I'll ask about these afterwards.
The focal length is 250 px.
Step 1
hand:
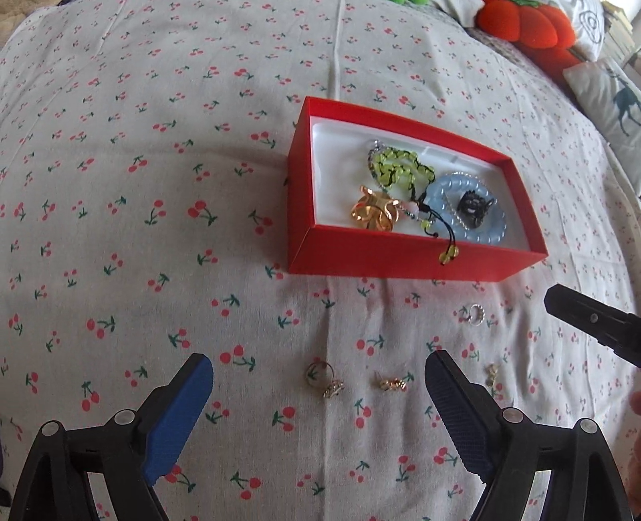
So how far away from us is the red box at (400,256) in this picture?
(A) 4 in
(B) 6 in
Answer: (B) 6 in
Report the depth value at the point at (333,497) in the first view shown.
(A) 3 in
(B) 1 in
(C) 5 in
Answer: (C) 5 in
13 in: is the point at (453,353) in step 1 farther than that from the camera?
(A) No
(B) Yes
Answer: (A) No
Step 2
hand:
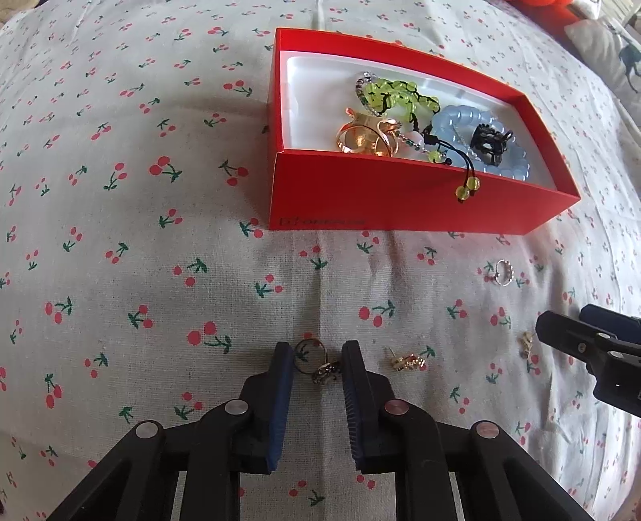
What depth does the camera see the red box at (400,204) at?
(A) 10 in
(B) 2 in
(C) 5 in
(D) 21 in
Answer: (C) 5 in
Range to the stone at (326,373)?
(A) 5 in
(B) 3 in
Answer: (A) 5 in
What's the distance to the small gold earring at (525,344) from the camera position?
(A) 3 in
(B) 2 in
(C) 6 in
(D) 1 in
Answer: (C) 6 in
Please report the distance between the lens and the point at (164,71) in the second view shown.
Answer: 6 in.
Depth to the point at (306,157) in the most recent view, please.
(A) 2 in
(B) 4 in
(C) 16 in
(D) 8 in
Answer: (B) 4 in
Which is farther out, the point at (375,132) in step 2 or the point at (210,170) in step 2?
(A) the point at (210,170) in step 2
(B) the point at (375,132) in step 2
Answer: (A) the point at (210,170) in step 2
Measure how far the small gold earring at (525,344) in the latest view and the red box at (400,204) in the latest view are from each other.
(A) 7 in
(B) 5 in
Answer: (B) 5 in
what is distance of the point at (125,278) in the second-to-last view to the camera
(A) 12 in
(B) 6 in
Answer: (B) 6 in
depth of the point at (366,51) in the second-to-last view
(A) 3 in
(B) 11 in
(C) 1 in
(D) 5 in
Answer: (B) 11 in
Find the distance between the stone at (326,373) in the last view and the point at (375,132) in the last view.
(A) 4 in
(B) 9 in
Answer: (A) 4 in
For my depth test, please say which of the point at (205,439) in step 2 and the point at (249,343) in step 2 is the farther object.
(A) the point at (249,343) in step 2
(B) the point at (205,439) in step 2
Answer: (A) the point at (249,343) in step 2
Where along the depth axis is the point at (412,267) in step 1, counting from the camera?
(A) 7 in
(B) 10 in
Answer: (A) 7 in
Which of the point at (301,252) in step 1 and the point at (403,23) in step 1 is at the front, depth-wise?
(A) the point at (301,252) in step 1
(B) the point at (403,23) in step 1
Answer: (A) the point at (301,252) in step 1
